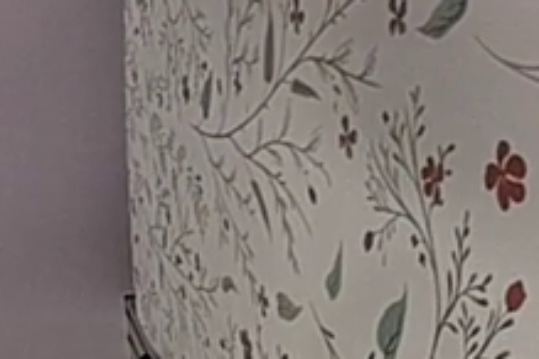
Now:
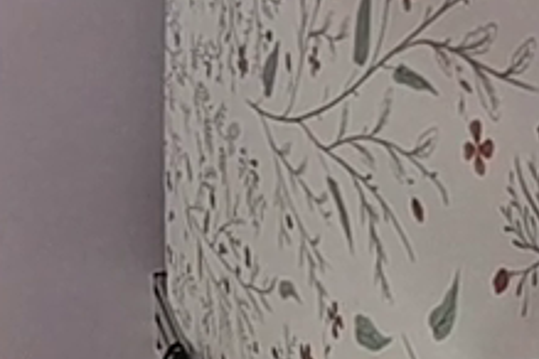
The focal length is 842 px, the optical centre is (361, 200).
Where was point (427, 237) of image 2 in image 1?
[319, 216]
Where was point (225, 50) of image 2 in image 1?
[172, 82]
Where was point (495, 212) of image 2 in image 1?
[361, 186]
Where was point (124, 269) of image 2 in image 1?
[97, 292]
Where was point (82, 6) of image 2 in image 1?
[49, 50]
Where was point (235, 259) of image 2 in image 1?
[188, 266]
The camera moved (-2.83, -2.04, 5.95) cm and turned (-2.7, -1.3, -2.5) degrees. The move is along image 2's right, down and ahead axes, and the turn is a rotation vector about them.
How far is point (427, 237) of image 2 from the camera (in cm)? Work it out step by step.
Same point in image 1: (319, 216)
Lens distortion: small
With the camera's turn undone = (319, 216) rotated by (2.7, 1.3, 2.5) degrees = (338, 175)
Parallax in x = 338 - 427 = -89 px
Pixels from centre = 338 - 361 = -23 px
Depth = (focal length * move right - pixels from centre * move ahead) / parallax = (842 * (-2.83) - (-23) * 5.95) / (-89) = (-2382.86 - (-136.85)) / (-89) = -2246.01 / (-89) = 25.2 cm
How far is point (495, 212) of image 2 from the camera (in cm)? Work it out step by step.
Same point in image 1: (361, 186)
Lens distortion: small
With the camera's turn undone = (361, 186) rotated by (2.7, 1.3, 2.5) degrees = (382, 147)
Parallax in x = 382 - 495 = -113 px
Pixels from centre = 382 - 361 = 21 px
Depth = (focal length * move right - pixels from centre * move ahead) / parallax = (842 * (-2.83) - 21 * 5.95) / (-113) = (-2382.86 - 124.95) / (-113) = -2507.81 / (-113) = 22.2 cm
